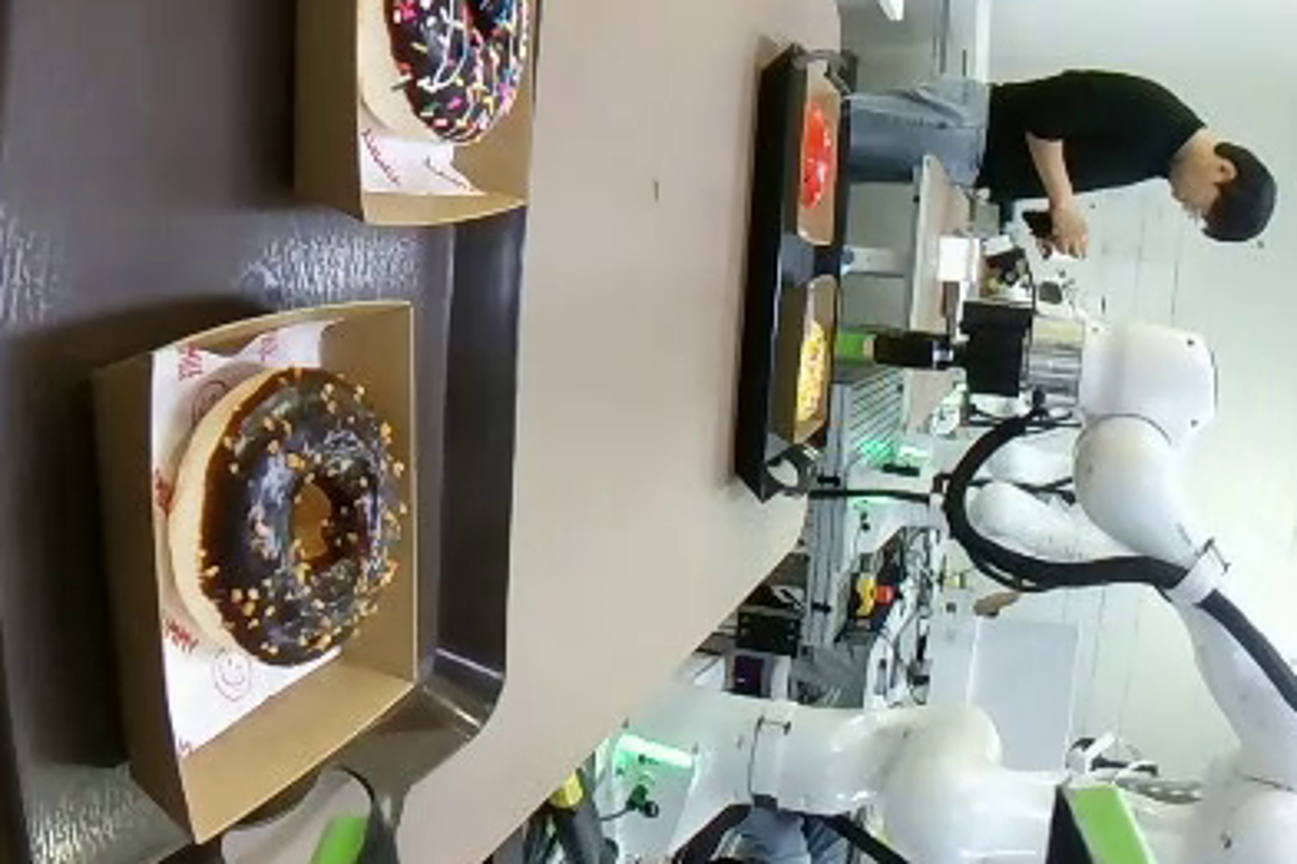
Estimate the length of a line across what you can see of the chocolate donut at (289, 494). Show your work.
Physical size: about 9.0 cm
Edge pixels: (286, 369), (286, 663)
Size in the image = 663 - 369 = 294 px
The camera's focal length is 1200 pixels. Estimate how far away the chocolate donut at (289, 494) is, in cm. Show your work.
Distance = focal length * physical size / size in the image = 1200 * 9.0 / 294 = 36.7 cm
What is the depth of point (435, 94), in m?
0.385
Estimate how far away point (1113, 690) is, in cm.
409.1
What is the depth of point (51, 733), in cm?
29.3
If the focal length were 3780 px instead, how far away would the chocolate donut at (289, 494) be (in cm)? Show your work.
Distance = focal length * physical size / size in the image = 3780 * 9.0 / 294 = 115.7 cm
